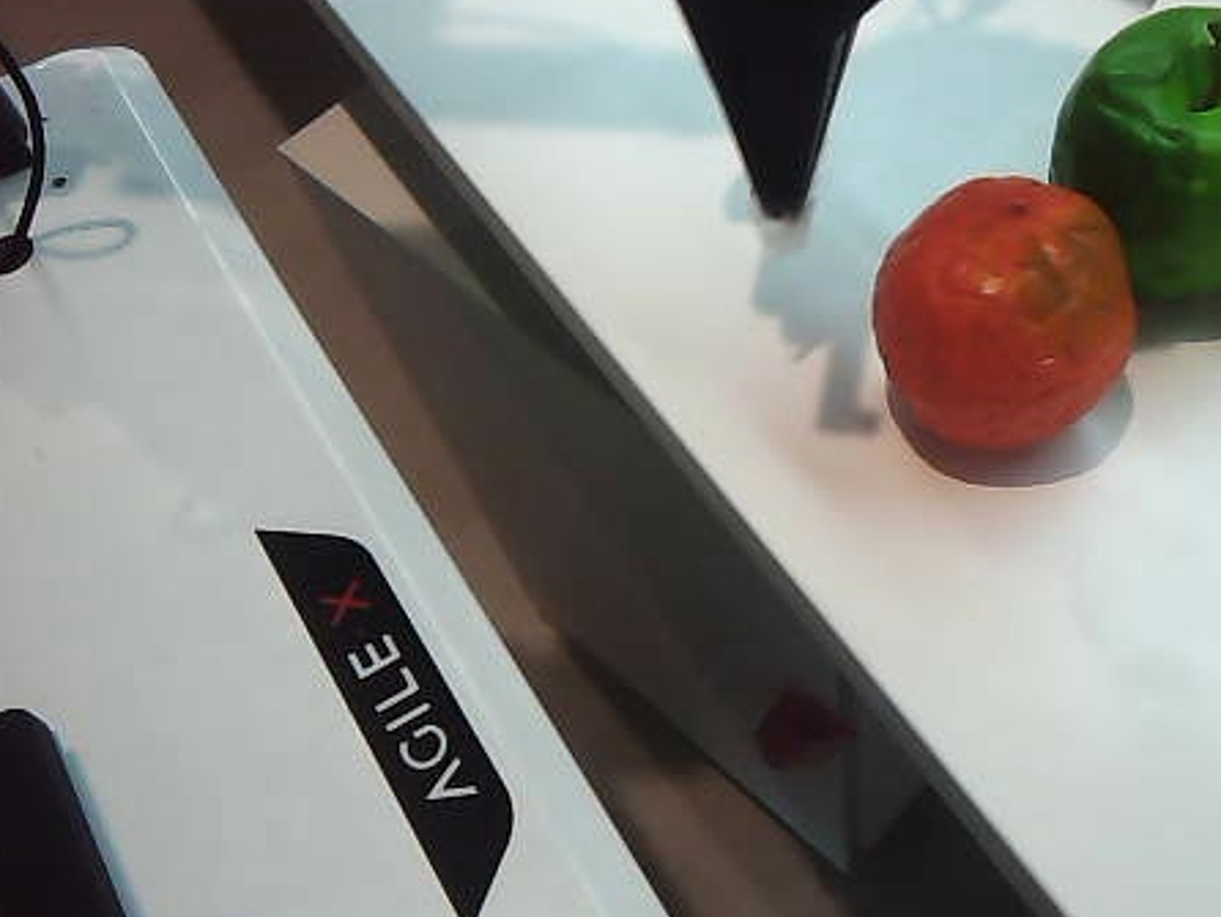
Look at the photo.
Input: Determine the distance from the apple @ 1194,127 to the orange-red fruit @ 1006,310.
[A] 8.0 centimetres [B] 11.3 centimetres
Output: A
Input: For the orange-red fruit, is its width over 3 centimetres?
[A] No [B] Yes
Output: B
